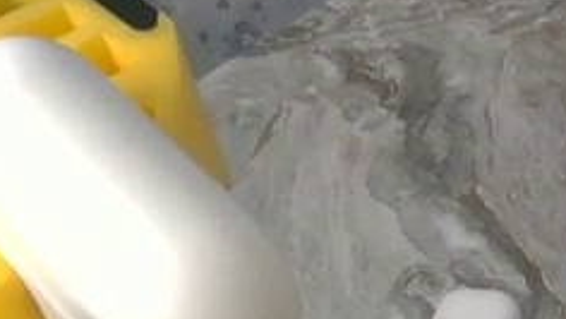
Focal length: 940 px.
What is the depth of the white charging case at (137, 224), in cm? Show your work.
True span ≈ 2.5 cm
Edge pixels: (39, 303), (201, 173)
Span in the image = √((201 − 39)² + (303 − 173)²) = 208 px
Depth = focal length × true span ÷ span in the image = 940 × 2.5 ÷ 208 = 11.3 cm
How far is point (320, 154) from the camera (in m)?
0.623
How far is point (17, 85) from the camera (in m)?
0.125
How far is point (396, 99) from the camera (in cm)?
64.3
